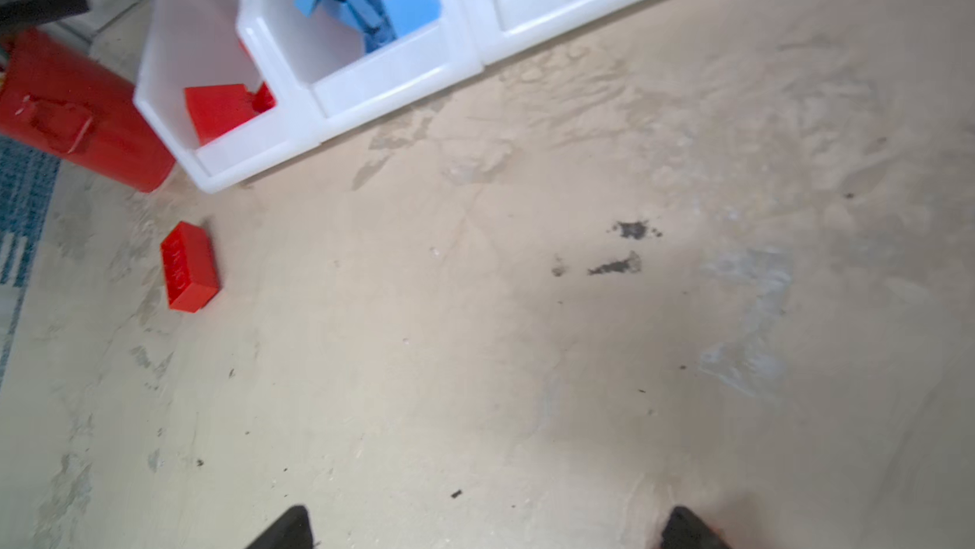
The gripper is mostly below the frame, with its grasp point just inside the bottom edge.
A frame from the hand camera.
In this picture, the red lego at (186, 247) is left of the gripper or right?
Left

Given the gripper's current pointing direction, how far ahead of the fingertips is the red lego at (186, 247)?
242 millimeters

